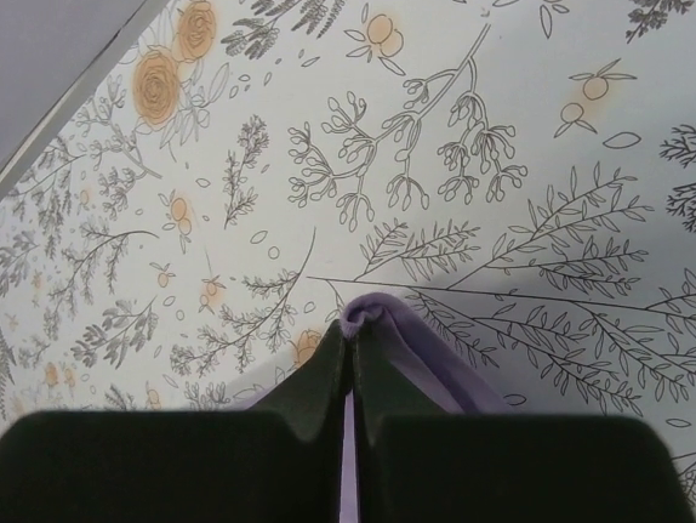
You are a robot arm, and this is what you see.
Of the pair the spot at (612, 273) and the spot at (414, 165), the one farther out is the spot at (414, 165).
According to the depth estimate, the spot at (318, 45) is 7.6 inches from the camera.
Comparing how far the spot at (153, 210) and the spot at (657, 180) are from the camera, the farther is the spot at (153, 210).
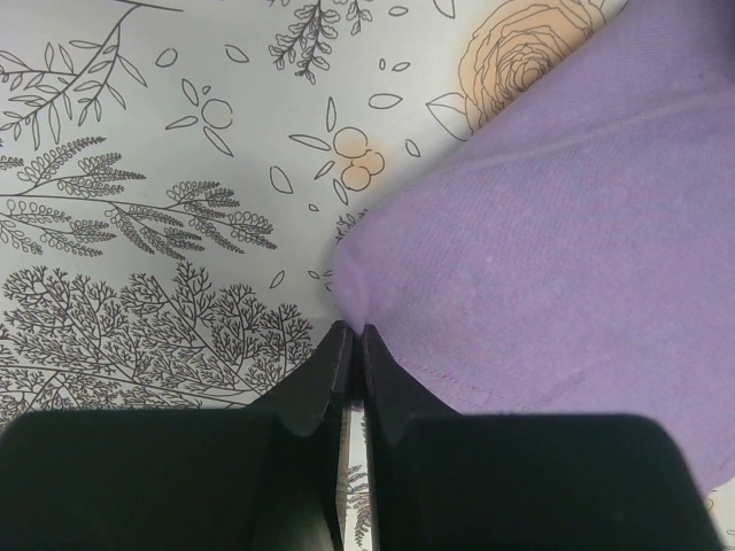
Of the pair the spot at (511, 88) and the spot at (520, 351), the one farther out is the spot at (520, 351).
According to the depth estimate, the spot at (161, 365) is 6.2 inches from the camera.
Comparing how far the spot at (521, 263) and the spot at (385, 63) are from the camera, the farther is the spot at (521, 263).
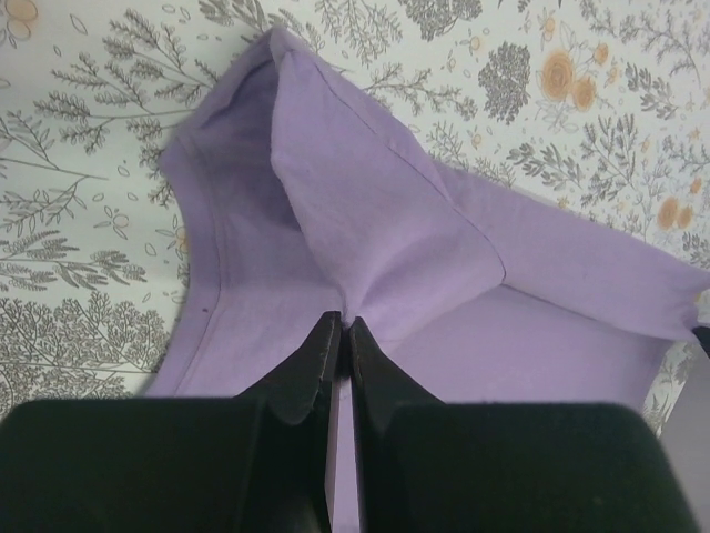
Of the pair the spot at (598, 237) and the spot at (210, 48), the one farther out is the spot at (598, 237).
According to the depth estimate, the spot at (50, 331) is 10.2 inches from the camera.
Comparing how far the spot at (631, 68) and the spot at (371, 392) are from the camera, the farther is the spot at (631, 68).
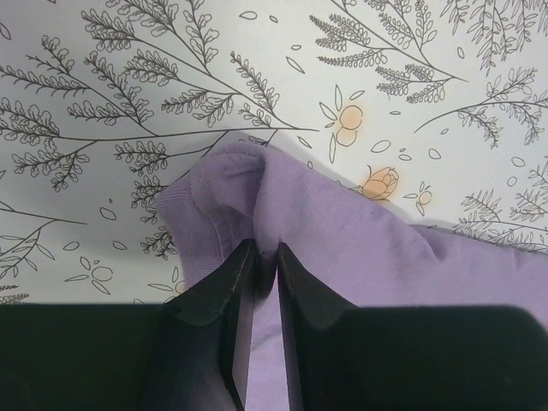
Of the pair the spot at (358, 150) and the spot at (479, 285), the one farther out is the spot at (479, 285).
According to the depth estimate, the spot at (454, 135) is 6.2 inches from the camera.
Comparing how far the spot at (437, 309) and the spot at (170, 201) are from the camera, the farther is the spot at (170, 201).
